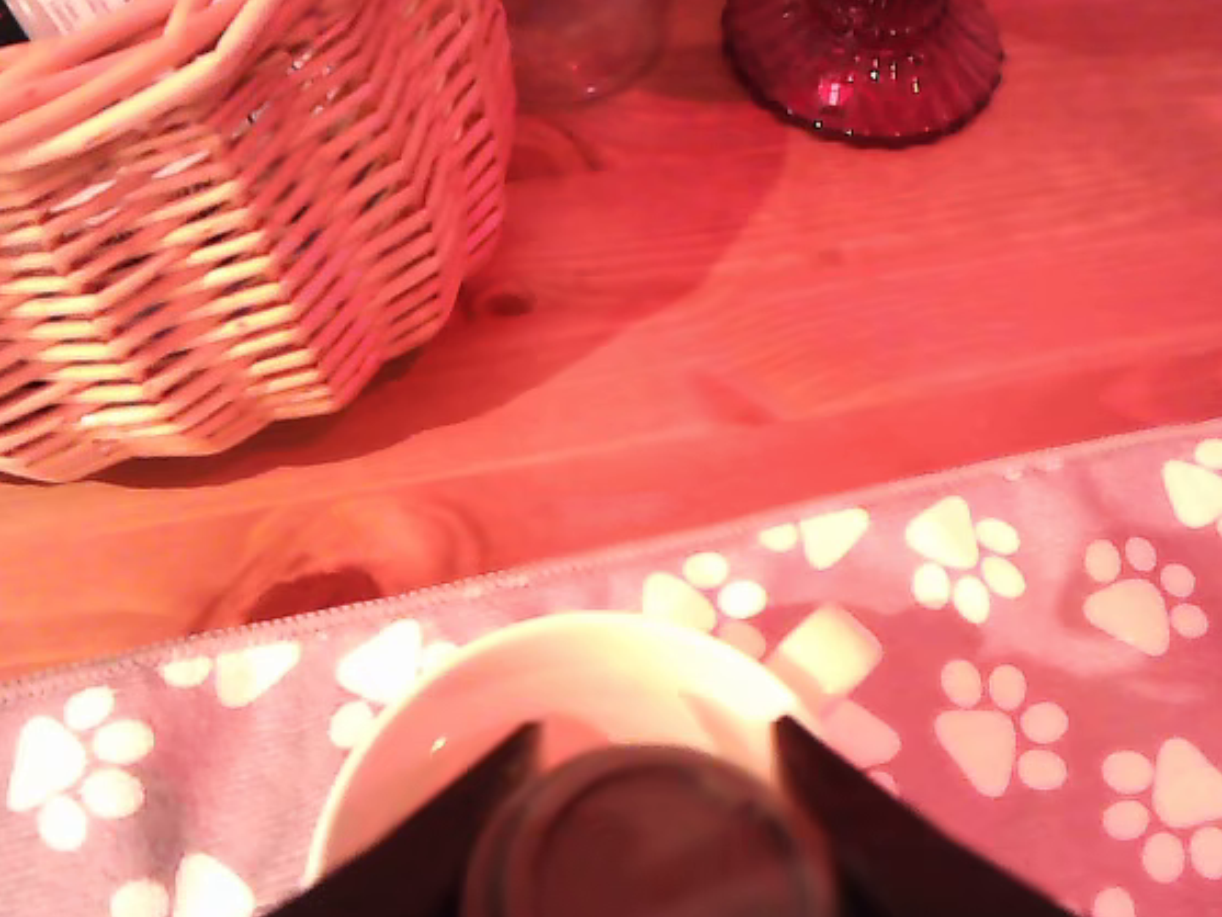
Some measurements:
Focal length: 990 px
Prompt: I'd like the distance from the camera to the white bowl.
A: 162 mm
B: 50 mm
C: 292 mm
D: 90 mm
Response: A: 162 mm

